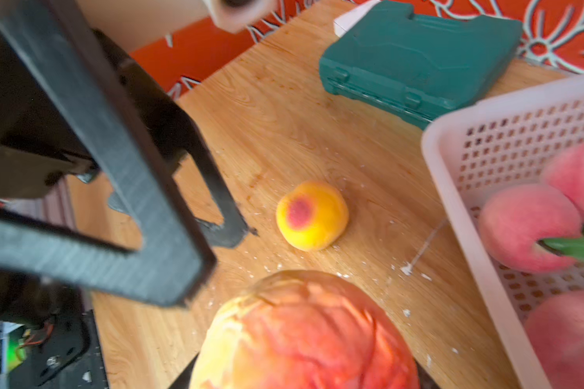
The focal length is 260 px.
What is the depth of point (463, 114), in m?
0.248
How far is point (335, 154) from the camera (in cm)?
40.3
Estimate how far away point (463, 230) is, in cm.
19.8
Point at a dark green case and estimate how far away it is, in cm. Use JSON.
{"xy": [418, 65], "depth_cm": 37.3}
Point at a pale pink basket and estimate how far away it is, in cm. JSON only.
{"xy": [489, 146], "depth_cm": 26.8}
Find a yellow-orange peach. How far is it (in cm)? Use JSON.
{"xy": [303, 371], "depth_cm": 6.2}
